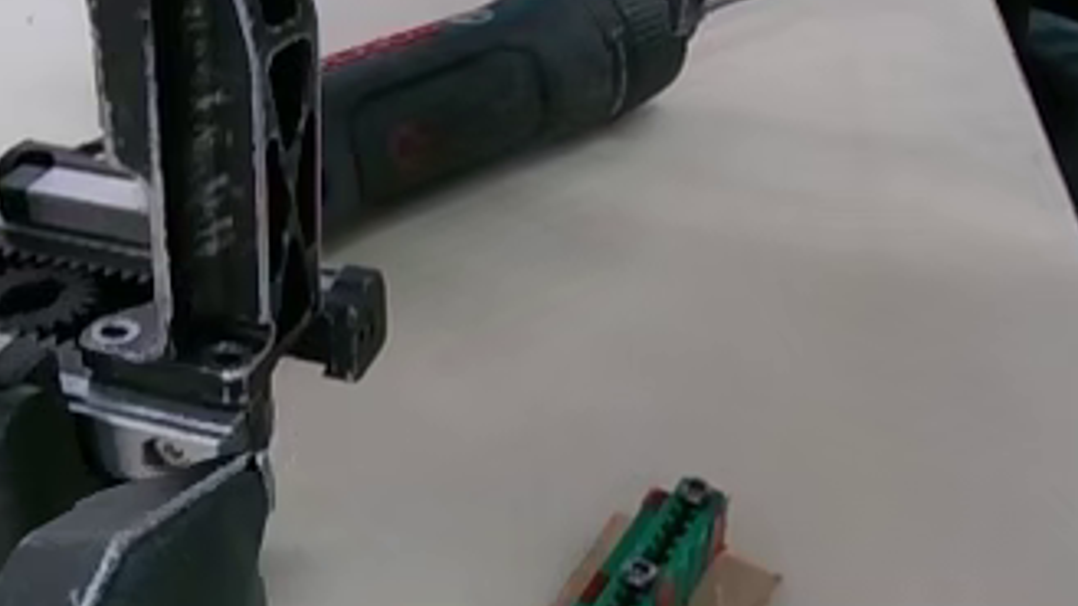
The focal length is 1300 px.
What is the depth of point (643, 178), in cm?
32.8
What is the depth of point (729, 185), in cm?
32.8
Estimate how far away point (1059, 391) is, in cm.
26.5
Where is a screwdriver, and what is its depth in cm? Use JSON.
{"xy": [447, 99], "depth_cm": 29.5}
